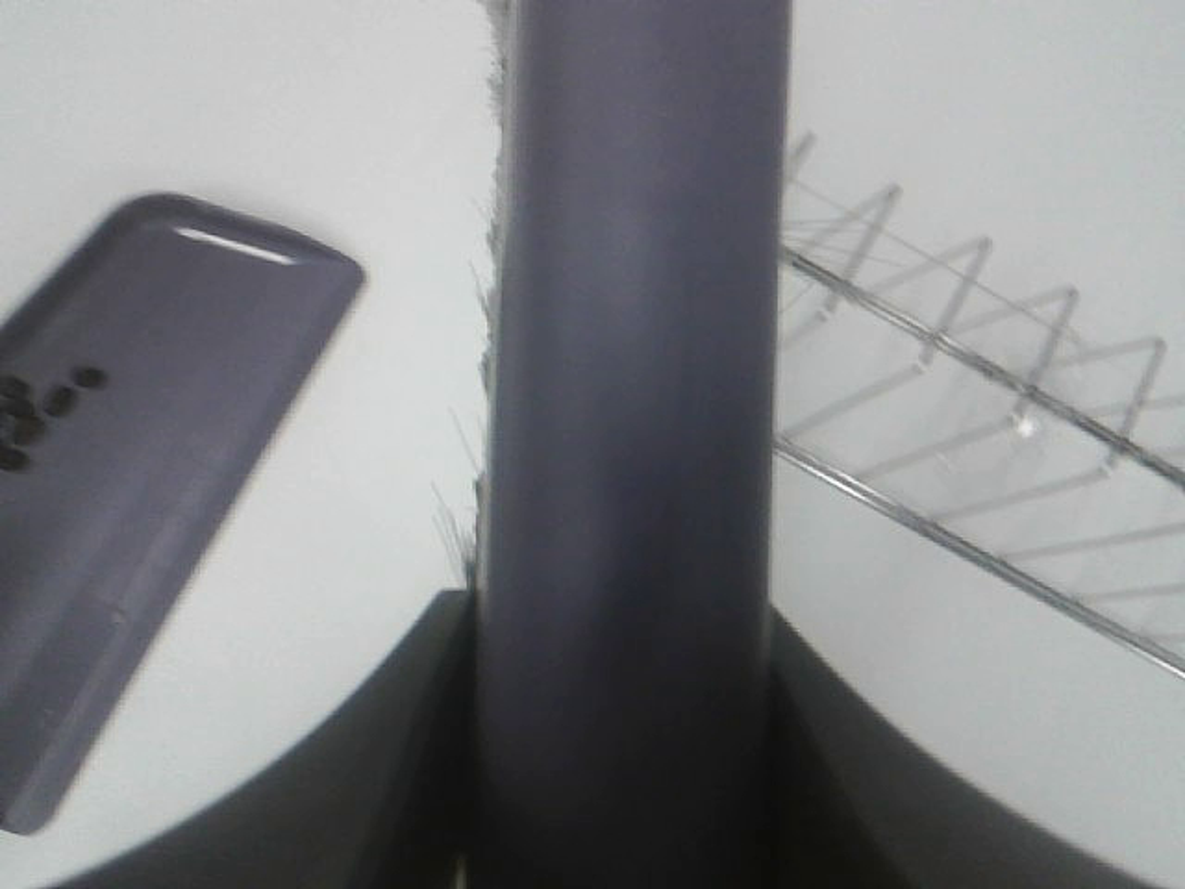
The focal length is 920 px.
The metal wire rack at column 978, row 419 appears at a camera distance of 41.1 cm.
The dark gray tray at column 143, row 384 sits 33.7 cm from the camera.
